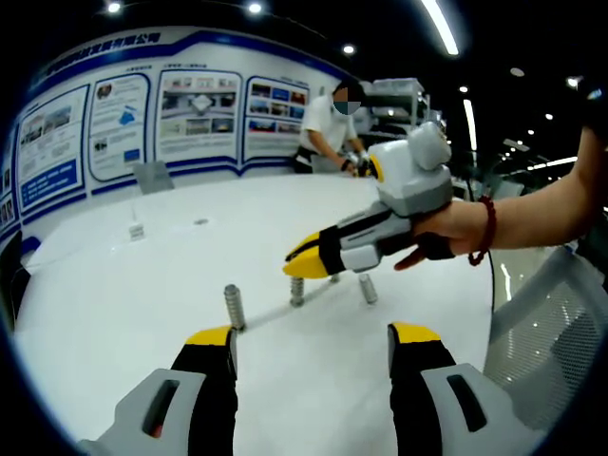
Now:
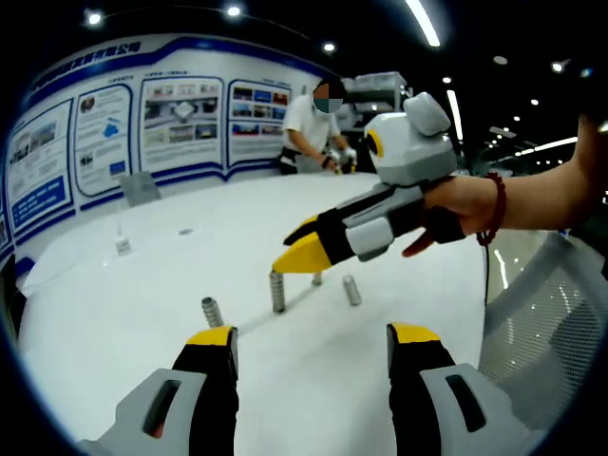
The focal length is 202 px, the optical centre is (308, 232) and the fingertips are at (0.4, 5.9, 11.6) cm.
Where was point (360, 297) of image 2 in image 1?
[376, 296]
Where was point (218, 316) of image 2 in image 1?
[239, 305]
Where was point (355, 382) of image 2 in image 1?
[361, 378]
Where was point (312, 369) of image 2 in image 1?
[318, 364]
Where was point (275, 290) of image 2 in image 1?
[293, 283]
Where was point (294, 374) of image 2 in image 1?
[300, 369]
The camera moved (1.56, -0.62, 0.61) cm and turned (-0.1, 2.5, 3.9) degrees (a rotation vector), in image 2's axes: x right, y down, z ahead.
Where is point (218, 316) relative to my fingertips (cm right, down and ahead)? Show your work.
Same point in image 1: (239, 305)
Lens distortion: too large to triangulate
Estimated depth ≈ 17.1 cm
Right of the camera ≈ -8.7 cm
Down from the camera ≈ 8.2 cm
Offset = (right, down, depth) - fingertips = (-8.7, 8.2, 17.1) - (0.4, 5.9, 11.6) = (-9.1, 2.3, 5.5) cm
Is that point where the fingertips would close? no
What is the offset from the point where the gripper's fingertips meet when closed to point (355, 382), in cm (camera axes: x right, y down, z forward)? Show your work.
Same point in image 1: (361, 378)
Lens distortion: too large to triangulate
Estimated depth ≈ 14.3 cm
Right of the camera ≈ 4.3 cm
Down from the camera ≈ 13.6 cm
Offset = (right, down, depth) - fingertips = (4.3, 13.6, 14.3) - (0.4, 5.9, 11.6) = (3.9, 7.7, 2.7) cm
Is that point where the fingertips would close? no
